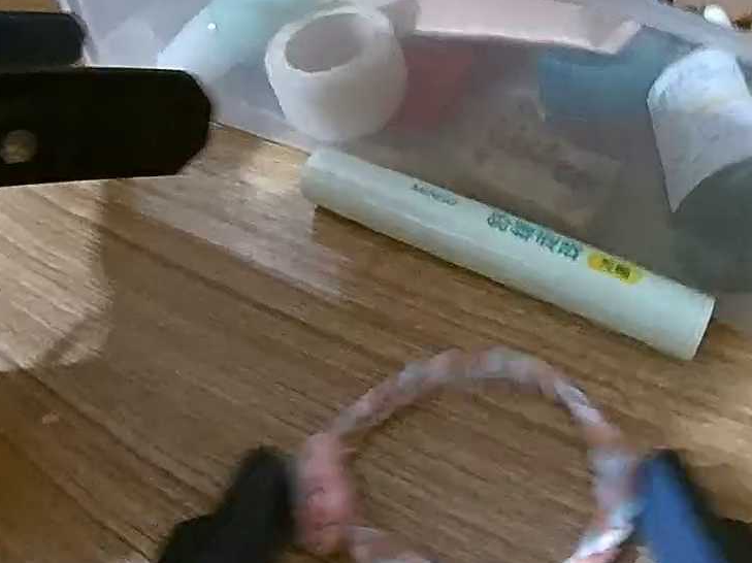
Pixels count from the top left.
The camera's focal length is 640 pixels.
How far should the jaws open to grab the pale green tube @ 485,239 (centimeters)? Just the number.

1.5

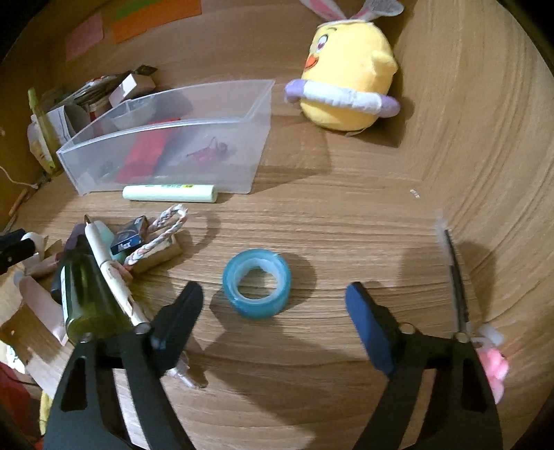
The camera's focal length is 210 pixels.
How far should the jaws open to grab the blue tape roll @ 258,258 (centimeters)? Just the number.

3.8

